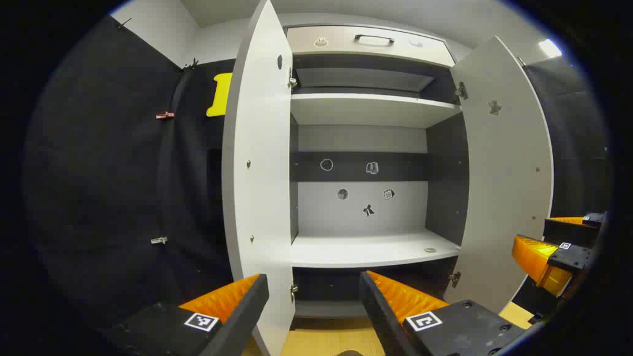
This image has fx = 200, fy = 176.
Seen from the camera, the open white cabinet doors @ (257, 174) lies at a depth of 247 millimetres.
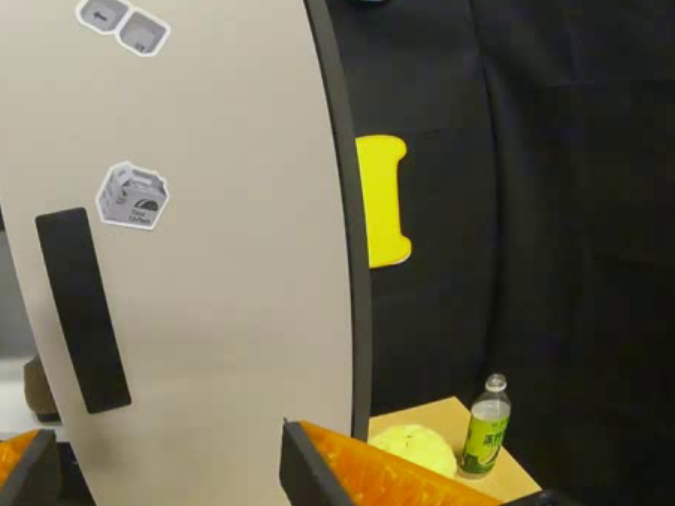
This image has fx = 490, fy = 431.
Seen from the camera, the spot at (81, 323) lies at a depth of 286 millimetres.
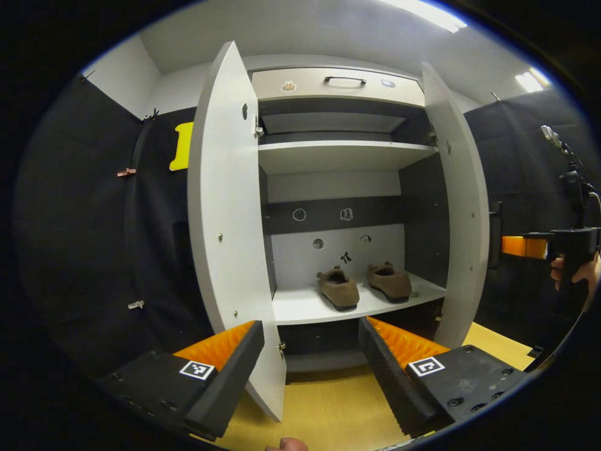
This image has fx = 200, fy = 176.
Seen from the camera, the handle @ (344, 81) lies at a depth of 407 millimetres.
